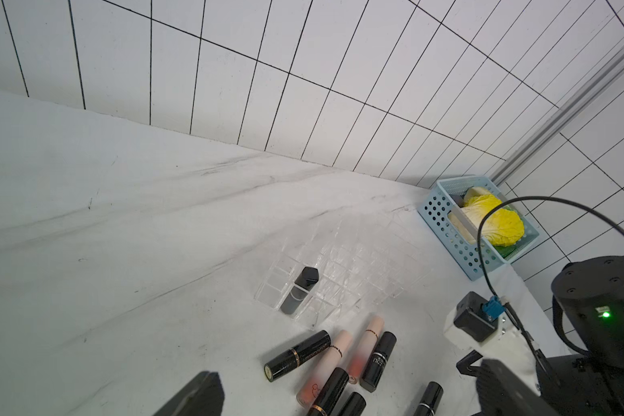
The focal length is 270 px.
Prompt: Judging by the image, how wide do you think the organizer at (362,253) is?
Response: around 5.8 in

Prompt: How far does the light-blue basket at (437,205) lie from the point of view of this shot?
Response: around 22.8 in

Prompt: Tell me the distance from the viewpoint to the organizer at (362,253).
Response: around 18.1 in

